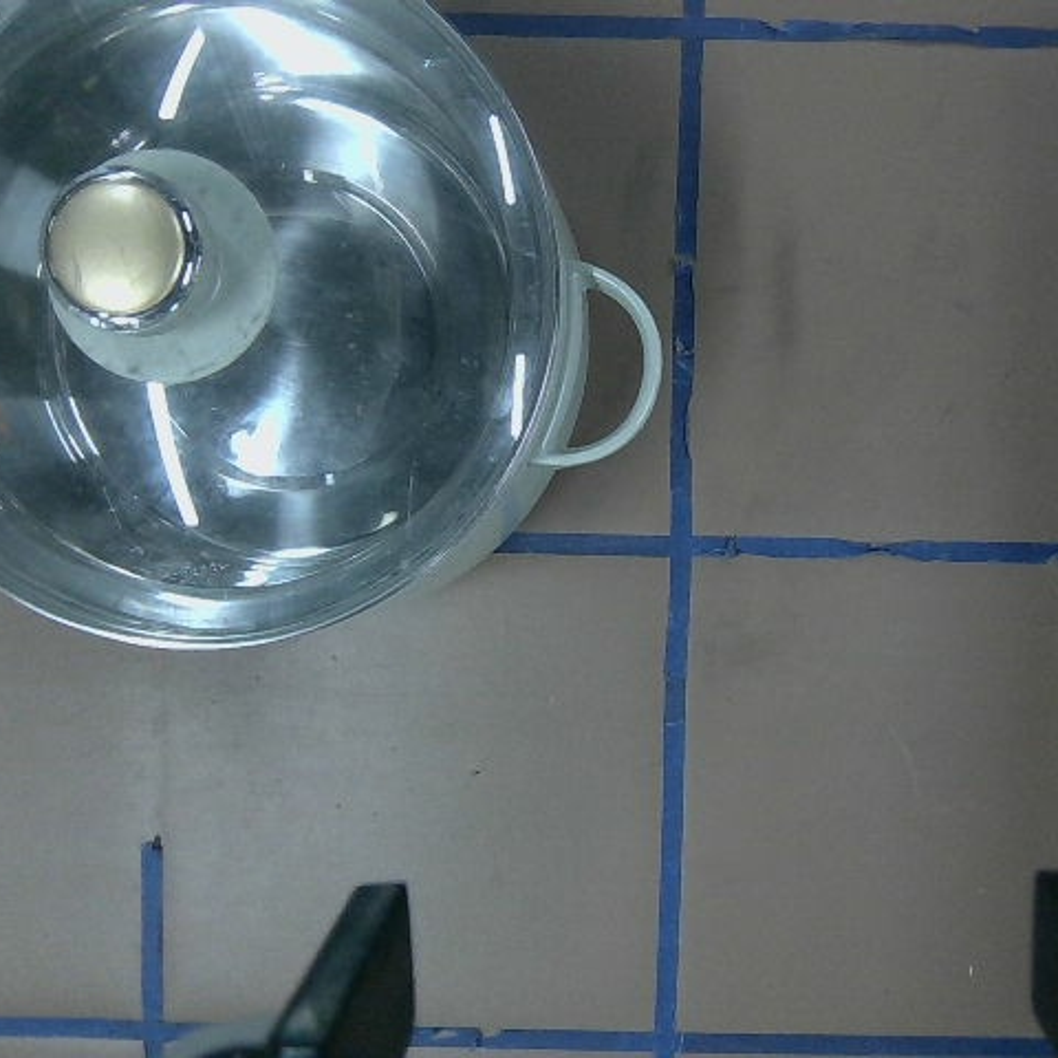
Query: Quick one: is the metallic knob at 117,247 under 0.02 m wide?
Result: No
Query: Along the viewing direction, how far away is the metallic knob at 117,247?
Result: It's 27.9 cm away.
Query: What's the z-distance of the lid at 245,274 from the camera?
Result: The depth is 30.4 cm.
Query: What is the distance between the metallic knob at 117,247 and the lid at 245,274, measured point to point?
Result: Roughly 3.6 cm in a straight line.
